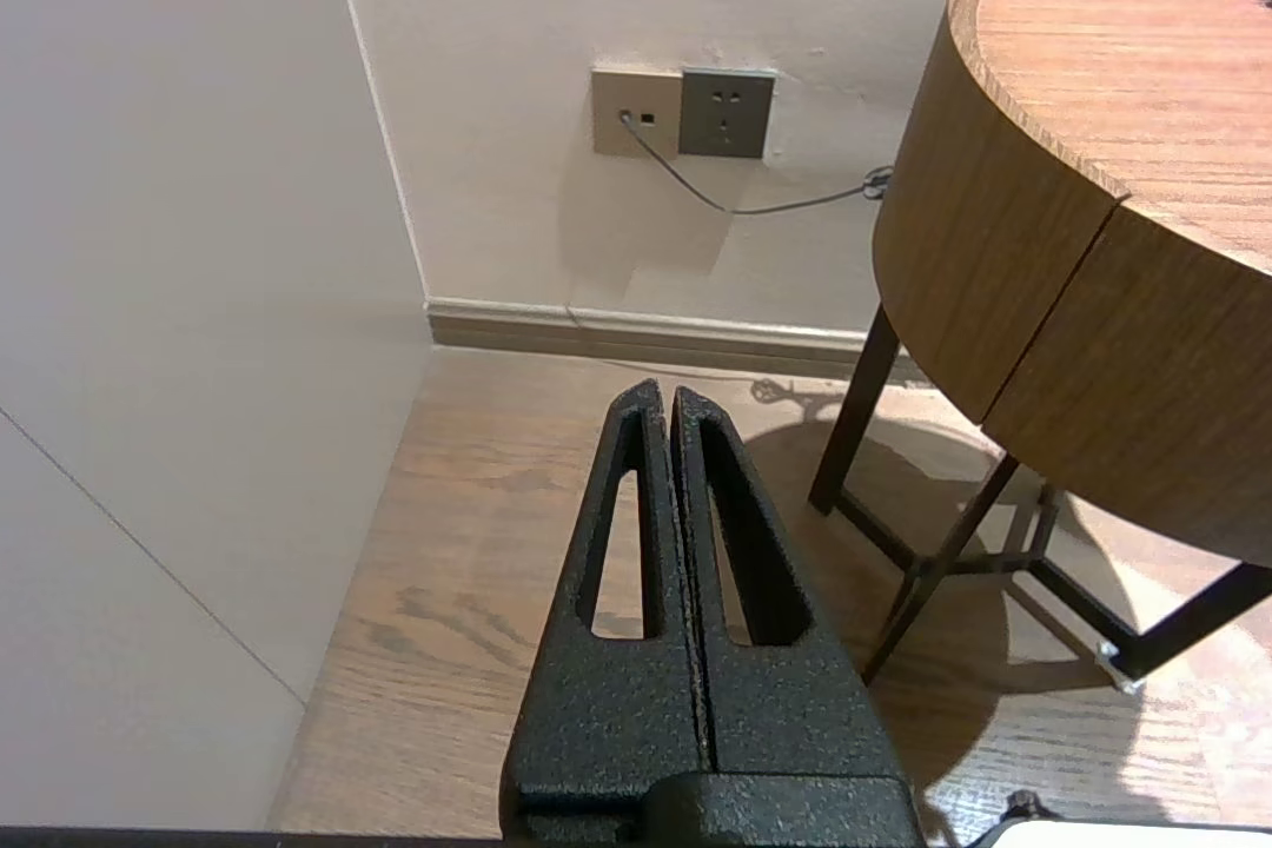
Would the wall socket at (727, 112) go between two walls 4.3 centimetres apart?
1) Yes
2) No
2) No
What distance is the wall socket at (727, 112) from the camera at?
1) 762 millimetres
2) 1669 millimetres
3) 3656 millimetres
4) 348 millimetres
1) 762 millimetres
